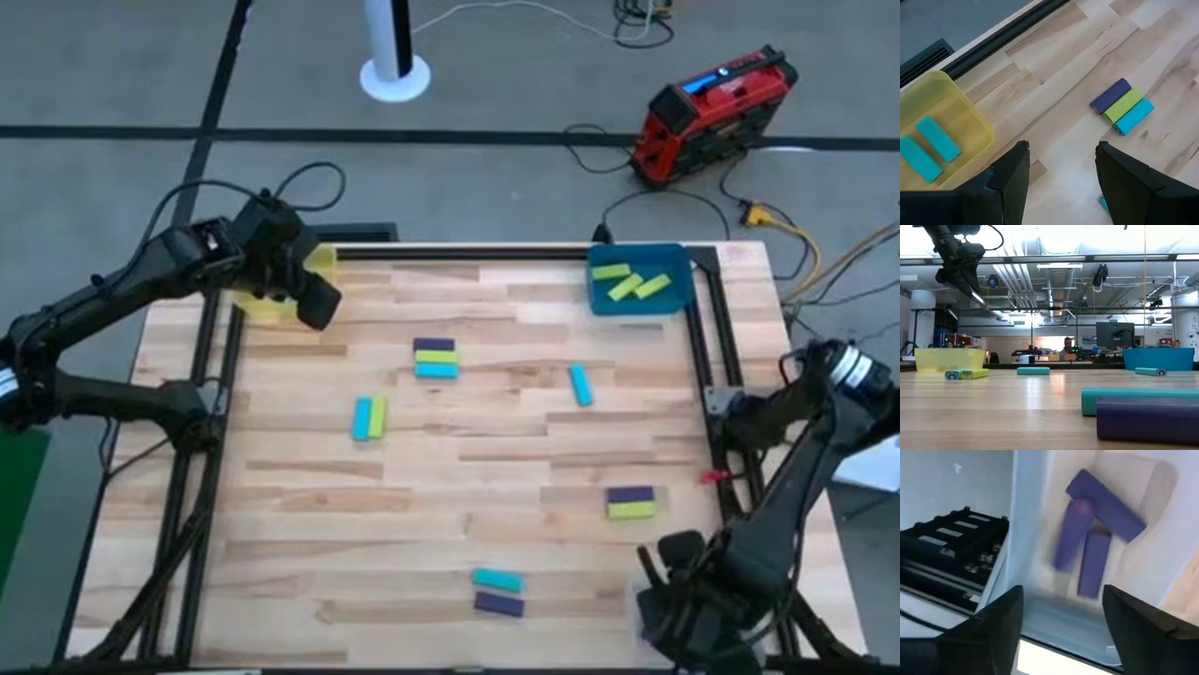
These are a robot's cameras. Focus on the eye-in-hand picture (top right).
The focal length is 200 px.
<question>Report the depth value at the yellow tray at (965,112).</question>
<answer>32.1 cm</answer>
<question>how far left or right do the fingers have to go to be in line with the yellow tray at (965,112)</question>
<answer>13.7 cm to the left</answer>
